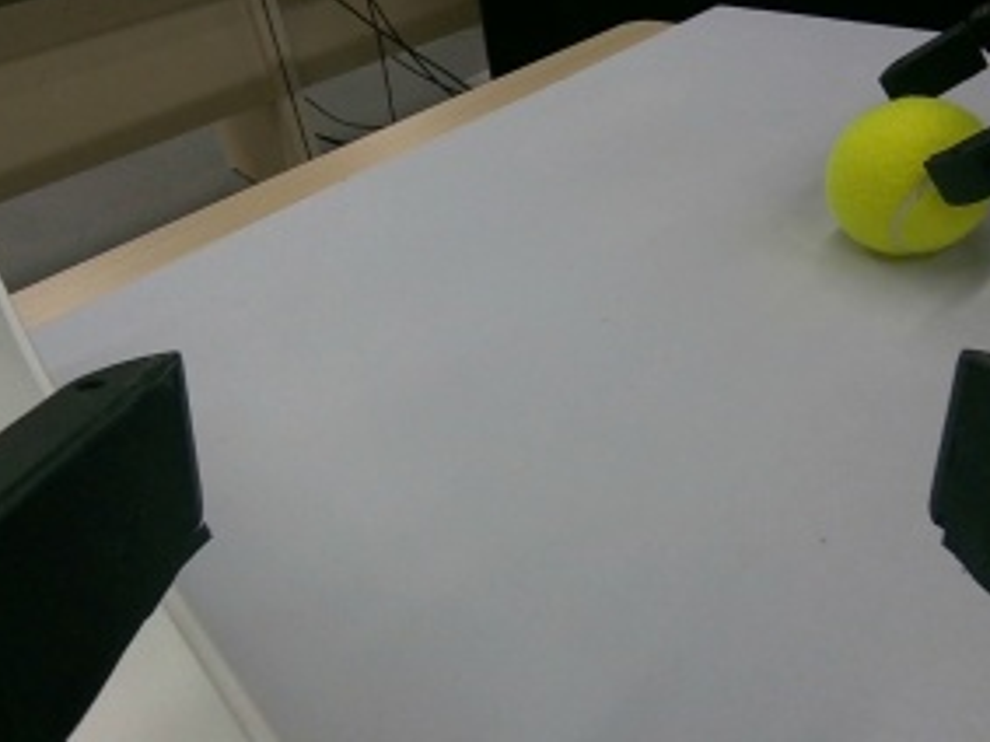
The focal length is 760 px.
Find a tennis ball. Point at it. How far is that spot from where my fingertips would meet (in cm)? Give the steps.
Where the fingertips would meet: at (572, 365), depth ≈ 11.2 cm
Tennis ball: at (897, 218), depth ≈ 31.1 cm
Ahead = object depth − fingertip depth = 31.1 − 11.2 = 19.9 cm
Right of the fingertips ≈ 15.3 cm
Down from the fingertips ≈ -4.9 cm
Straight-line distance = √(ahead² + right² + down²) = √(19.9² + 15.3² + (-4.9)²) = 25.6 cm
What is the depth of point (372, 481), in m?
0.27
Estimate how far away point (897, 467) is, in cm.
24.8
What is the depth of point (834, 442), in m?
0.26
